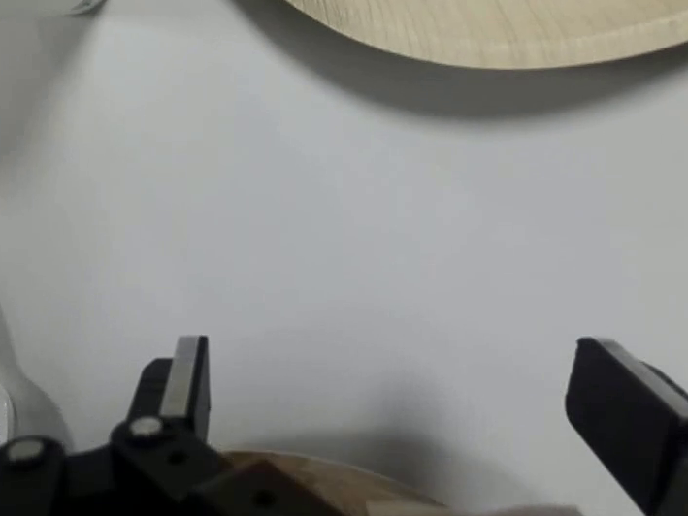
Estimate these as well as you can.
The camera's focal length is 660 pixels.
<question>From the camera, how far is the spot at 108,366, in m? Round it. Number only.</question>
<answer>0.29</answer>
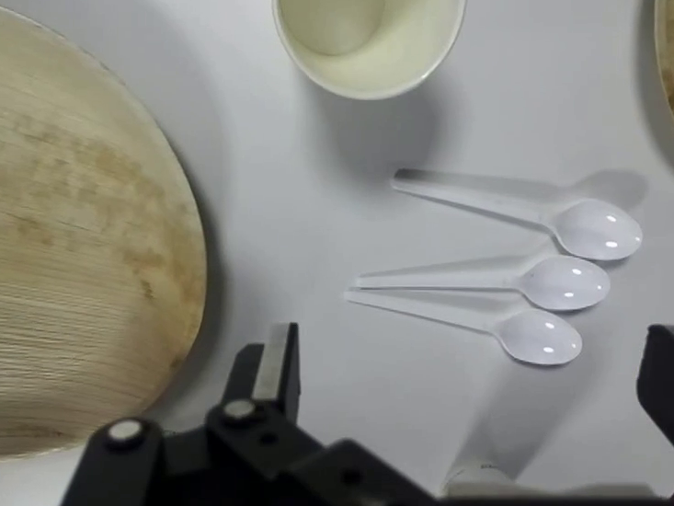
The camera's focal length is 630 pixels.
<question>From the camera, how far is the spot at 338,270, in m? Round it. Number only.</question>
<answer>0.39</answer>
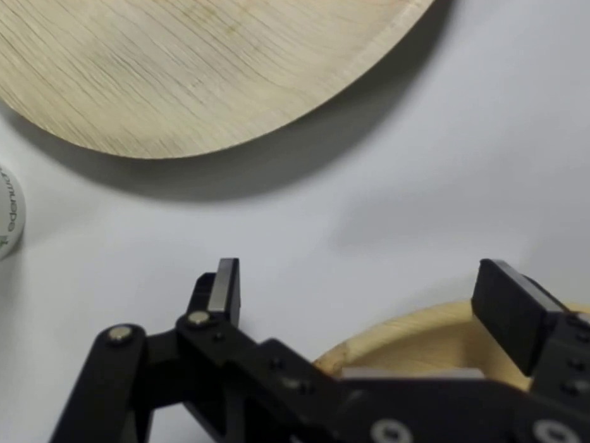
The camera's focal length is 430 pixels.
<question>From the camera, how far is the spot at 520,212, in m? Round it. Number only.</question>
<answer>0.18</answer>
